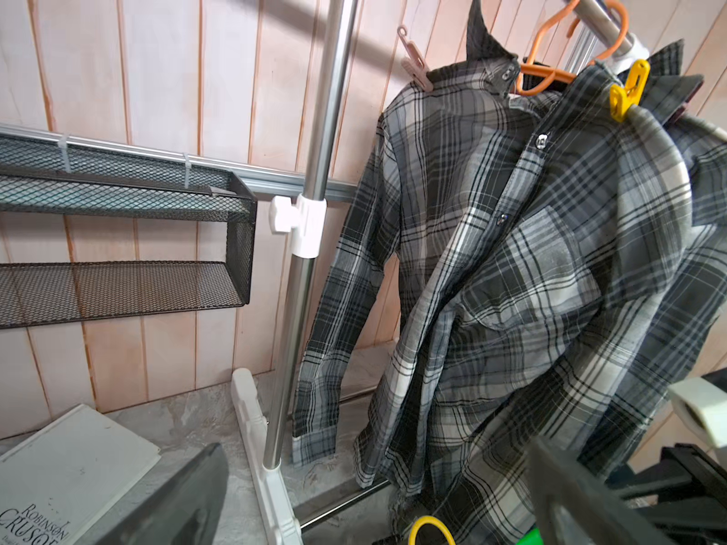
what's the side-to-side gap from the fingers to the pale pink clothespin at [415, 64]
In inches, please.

It comes to 1.8 in to the right.

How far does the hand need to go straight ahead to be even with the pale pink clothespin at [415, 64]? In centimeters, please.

Roughly 38.5 cm.

